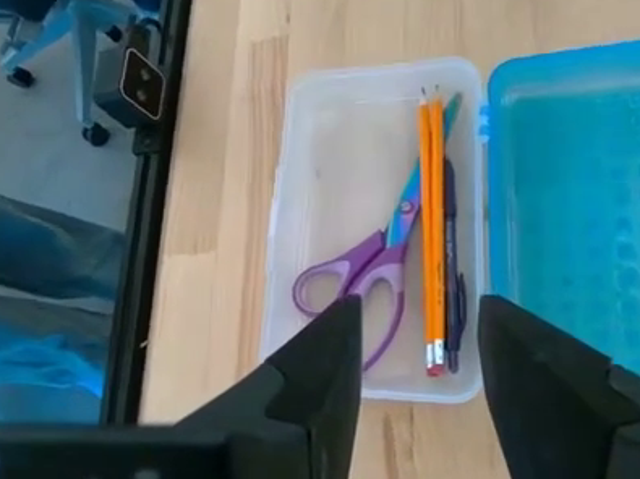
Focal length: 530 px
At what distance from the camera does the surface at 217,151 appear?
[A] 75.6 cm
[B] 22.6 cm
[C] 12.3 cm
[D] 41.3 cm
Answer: [D] 41.3 cm
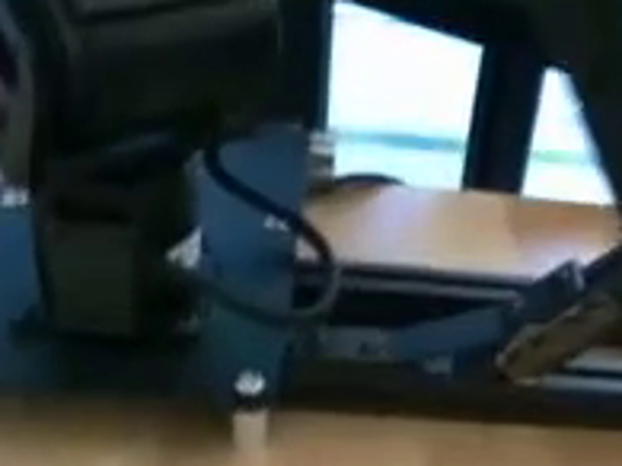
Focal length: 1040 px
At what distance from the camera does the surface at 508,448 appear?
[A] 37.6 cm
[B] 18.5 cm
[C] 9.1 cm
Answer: [A] 37.6 cm
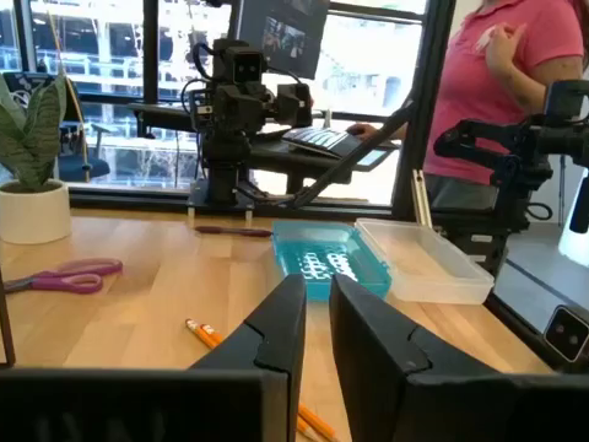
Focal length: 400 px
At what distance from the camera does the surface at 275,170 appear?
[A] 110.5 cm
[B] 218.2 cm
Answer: [A] 110.5 cm
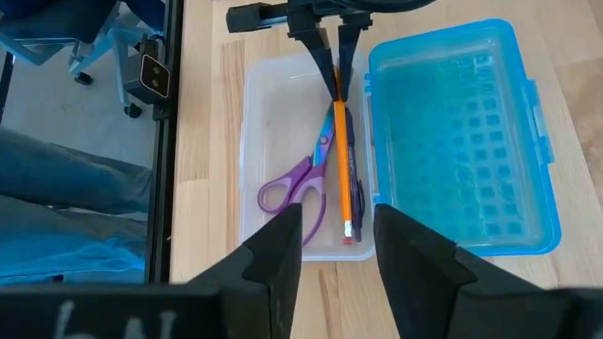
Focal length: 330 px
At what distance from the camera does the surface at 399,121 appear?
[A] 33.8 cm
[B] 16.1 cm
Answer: [A] 33.8 cm
